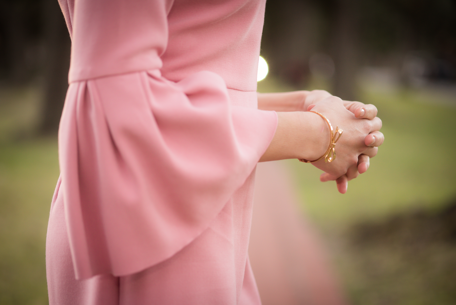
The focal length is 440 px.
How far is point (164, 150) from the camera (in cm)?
56.5
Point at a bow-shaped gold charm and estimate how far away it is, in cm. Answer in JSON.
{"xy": [333, 145], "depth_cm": 69.3}
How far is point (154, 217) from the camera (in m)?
0.572
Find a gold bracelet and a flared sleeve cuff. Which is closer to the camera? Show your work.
Gold bracelet: pixel (332, 143), depth ≈ 68.9 cm
Flared sleeve cuff: pixel (150, 165), depth ≈ 57.4 cm
Depths: 57.4 < 68.9
Closer to the camera: flared sleeve cuff
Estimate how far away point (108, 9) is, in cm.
56.5
